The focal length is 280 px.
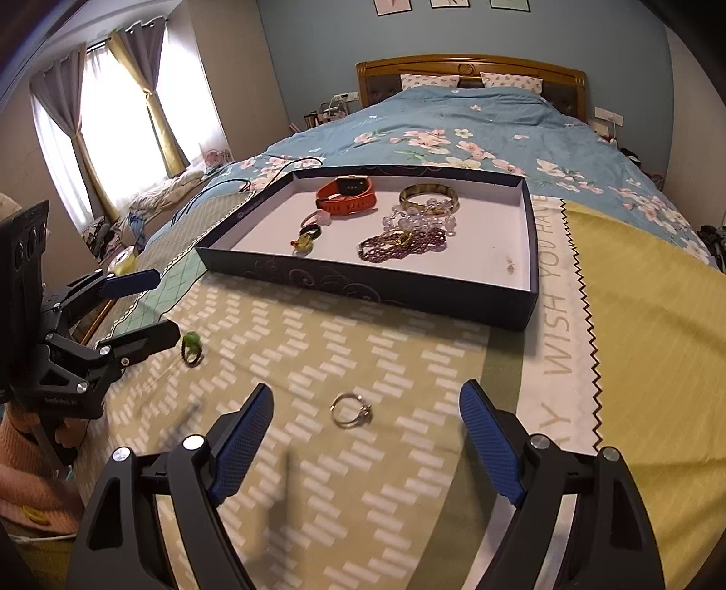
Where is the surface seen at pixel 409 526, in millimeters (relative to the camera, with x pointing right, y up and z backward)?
(20, -92, -94)

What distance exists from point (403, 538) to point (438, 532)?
0.61 inches

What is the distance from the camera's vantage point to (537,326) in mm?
151

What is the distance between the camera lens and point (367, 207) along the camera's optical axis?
0.908 feet

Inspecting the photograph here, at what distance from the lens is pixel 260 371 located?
0.17 meters

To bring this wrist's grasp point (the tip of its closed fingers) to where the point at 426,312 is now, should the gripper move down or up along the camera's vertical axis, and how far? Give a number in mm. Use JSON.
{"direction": "up", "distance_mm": 37}

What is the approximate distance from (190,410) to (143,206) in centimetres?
227.0

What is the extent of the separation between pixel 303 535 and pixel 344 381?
8.7cm

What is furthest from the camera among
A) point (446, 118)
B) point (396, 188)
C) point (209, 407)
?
point (446, 118)

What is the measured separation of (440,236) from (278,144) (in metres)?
1.28

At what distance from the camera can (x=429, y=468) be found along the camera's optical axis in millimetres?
112

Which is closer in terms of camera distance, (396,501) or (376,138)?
(396,501)

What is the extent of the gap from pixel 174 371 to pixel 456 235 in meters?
0.26

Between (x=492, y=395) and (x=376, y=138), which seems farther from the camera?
(x=376, y=138)

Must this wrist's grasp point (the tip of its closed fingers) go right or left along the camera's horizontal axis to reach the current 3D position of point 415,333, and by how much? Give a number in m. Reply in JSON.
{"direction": "right", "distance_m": 0.030}

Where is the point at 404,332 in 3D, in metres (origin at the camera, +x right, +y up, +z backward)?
(0.025, -0.011, -0.168)

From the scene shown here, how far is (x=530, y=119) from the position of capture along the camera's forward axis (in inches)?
40.86

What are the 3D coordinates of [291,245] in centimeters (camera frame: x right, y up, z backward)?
(-7.2, 6.7, -26.0)

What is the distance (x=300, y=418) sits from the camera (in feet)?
0.46

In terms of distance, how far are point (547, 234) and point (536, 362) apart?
0.484 feet

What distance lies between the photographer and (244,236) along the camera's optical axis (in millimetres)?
300

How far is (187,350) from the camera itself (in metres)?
0.19

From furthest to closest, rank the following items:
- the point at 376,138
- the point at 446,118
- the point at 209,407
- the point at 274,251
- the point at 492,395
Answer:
the point at 446,118 → the point at 376,138 → the point at 274,251 → the point at 209,407 → the point at 492,395

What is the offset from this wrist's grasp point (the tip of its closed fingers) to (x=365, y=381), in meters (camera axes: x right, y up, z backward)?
(-0.001, 0.000, -0.021)

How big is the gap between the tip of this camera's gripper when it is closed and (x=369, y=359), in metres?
0.03

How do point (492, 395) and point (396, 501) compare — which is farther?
point (492, 395)

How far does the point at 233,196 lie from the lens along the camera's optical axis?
1.391 ft
